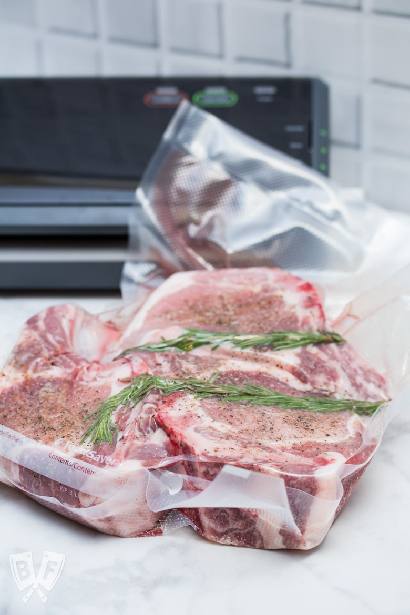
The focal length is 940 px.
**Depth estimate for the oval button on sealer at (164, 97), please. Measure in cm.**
83.1

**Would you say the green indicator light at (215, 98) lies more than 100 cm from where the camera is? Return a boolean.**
false

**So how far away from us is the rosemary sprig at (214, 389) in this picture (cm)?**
51.5

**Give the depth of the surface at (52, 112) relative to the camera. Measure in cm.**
83.1

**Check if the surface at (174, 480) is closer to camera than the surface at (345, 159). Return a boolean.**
true

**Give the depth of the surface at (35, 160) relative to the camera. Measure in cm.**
81.0

